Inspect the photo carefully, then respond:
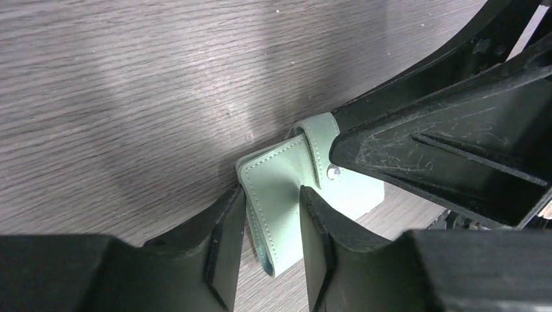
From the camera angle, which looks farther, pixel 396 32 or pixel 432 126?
pixel 396 32

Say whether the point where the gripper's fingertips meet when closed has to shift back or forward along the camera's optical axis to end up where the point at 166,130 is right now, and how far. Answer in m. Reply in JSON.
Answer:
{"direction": "back", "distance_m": 0.029}

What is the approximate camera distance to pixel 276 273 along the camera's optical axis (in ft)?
0.520

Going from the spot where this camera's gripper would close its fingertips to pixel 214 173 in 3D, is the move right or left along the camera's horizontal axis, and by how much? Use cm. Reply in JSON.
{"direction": "left", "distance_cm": 2.7}

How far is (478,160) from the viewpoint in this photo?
0.111 m

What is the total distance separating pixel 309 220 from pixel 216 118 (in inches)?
2.53

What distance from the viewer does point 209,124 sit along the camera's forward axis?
131 millimetres

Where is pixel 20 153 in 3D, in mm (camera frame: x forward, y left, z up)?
(93, 86, 1)

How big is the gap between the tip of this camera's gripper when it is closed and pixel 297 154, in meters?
0.025

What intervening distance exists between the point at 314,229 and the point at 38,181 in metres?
0.098

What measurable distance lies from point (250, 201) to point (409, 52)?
0.168 metres

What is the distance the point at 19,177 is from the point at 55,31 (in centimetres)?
5.1

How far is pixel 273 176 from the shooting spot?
0.146m

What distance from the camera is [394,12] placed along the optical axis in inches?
7.45

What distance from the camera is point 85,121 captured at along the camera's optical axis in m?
0.102

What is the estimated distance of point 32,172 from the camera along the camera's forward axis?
97 mm

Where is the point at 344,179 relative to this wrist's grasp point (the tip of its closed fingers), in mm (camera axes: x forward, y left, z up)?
(19, -44, 5)

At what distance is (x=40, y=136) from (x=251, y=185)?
0.084 metres

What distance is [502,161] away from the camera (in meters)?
0.111

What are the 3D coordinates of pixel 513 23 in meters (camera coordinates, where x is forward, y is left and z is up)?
(0.131, -0.112, 0.063)

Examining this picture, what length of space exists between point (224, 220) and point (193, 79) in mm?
63

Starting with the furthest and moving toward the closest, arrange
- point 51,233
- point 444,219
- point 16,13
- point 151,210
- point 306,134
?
point 444,219
point 306,134
point 151,210
point 51,233
point 16,13

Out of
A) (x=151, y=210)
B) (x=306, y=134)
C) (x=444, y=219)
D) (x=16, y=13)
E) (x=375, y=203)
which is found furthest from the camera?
(x=444, y=219)

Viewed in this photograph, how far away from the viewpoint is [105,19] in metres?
0.097

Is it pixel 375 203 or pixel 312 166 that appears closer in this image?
pixel 312 166

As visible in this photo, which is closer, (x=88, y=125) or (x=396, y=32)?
(x=88, y=125)

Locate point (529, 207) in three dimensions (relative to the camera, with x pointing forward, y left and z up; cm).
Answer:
(10.8, -9.9, -2.0)
